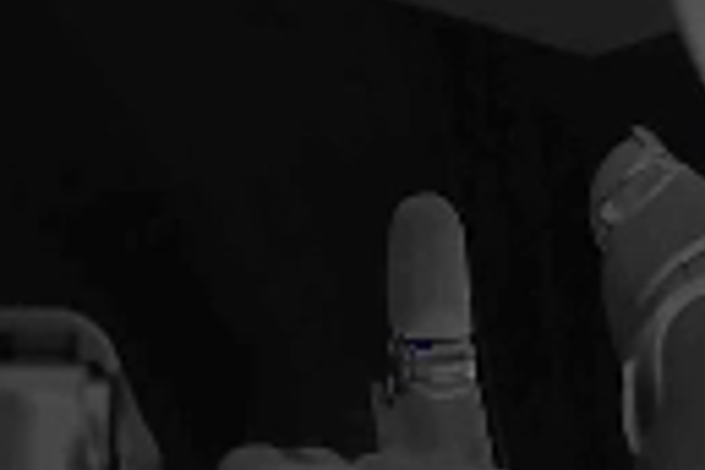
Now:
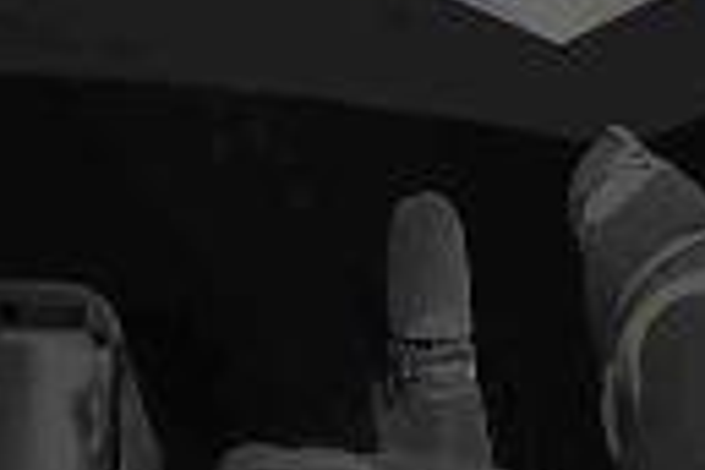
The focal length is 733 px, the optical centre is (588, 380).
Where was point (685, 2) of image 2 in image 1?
out of view
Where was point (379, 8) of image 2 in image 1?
out of view
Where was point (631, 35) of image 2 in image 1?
out of view
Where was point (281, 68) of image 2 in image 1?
out of view
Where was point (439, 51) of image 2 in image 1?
out of view
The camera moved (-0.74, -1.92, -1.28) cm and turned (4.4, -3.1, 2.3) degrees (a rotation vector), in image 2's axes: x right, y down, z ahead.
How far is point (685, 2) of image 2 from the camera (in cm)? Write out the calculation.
Match in image 1: out of view, so can't triangulate
Depth ~ 43.9 cm
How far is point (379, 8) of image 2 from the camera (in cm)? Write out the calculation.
Match in image 1: out of view, so can't triangulate
Depth ~ 31.9 cm
